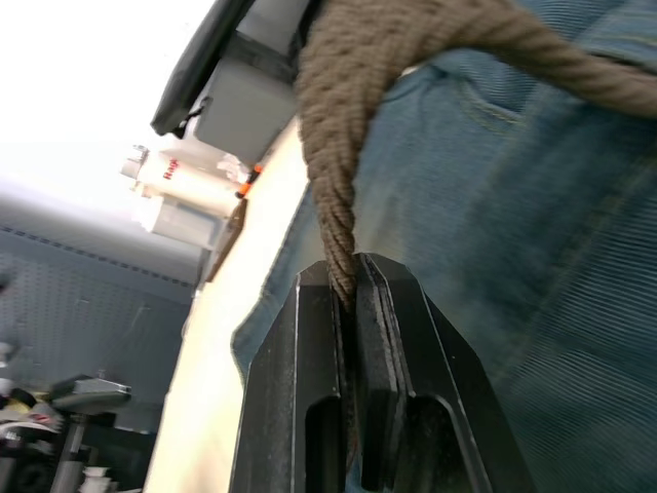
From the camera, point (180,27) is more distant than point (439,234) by 501 millimetres.
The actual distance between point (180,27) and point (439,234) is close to 685 millimetres.
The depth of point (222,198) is 778 millimetres.
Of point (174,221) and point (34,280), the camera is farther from point (34,280).
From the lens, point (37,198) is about 964 millimetres away.
